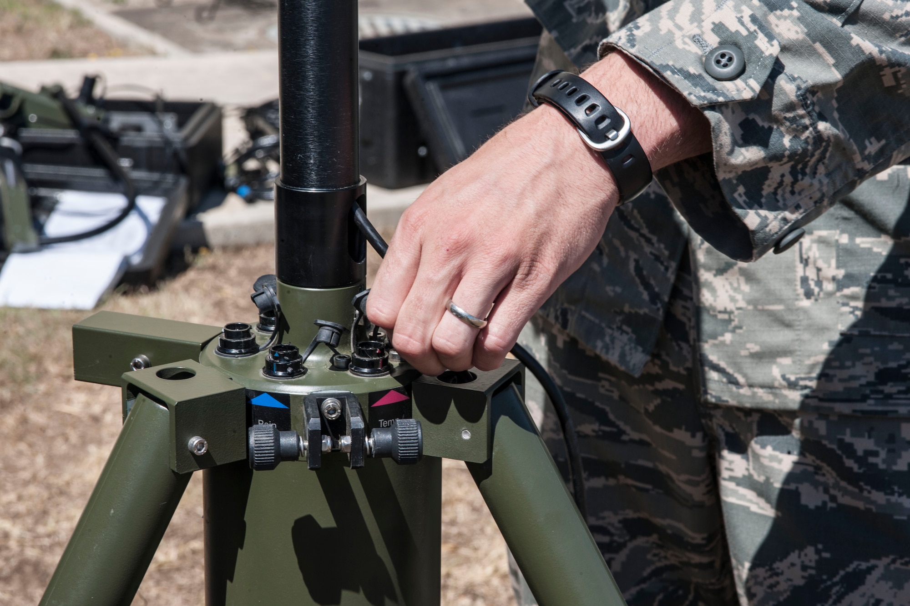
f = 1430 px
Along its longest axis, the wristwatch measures 0.068 m.
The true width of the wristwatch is 0.022 m.
